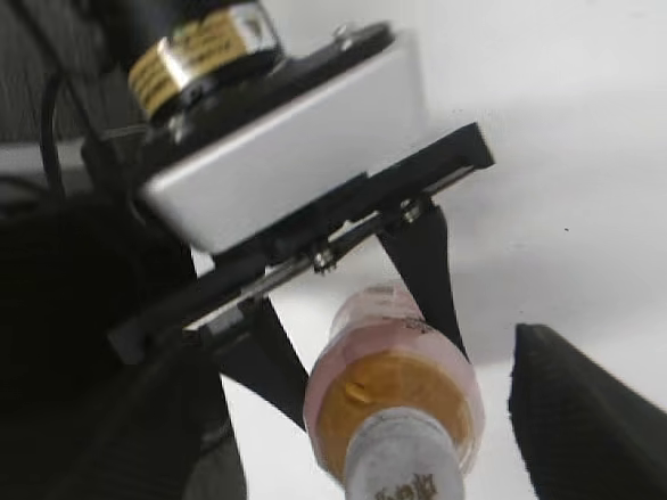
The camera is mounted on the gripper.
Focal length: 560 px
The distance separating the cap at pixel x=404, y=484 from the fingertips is 3.0 centimetres.
